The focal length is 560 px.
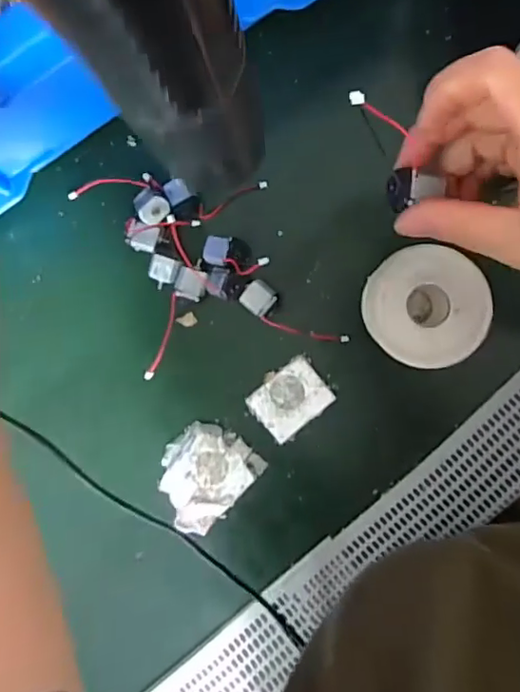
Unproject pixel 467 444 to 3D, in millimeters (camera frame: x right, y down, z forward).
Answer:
(129, 58, 357)

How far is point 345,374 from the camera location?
0.380 metres

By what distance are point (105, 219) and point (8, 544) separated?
0.241m

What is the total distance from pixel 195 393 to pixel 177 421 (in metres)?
0.021

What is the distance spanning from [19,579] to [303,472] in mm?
205

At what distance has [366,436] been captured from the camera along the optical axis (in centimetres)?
38.6

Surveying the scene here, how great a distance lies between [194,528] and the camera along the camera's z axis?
1.267 ft

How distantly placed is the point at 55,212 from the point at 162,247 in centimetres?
8.0

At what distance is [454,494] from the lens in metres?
0.359

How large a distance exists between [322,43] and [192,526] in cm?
33.1

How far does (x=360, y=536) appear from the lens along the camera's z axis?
1.213ft

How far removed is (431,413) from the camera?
40.8 cm

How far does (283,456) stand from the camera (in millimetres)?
375

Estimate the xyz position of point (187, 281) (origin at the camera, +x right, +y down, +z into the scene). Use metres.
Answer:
(-0.046, -0.043, 0.363)

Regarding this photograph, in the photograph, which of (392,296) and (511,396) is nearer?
(392,296)

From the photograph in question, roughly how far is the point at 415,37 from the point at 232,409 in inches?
10.94

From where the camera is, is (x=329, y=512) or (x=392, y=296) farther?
(x=329, y=512)

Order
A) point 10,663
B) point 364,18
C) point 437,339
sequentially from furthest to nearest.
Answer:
point 364,18 > point 437,339 > point 10,663

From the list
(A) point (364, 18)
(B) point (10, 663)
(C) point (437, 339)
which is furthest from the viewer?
(A) point (364, 18)

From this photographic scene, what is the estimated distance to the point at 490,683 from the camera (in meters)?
0.217

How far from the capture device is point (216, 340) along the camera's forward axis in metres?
0.380

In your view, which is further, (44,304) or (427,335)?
(44,304)

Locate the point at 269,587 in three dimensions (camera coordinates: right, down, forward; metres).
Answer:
(0.007, 0.145, 0.379)
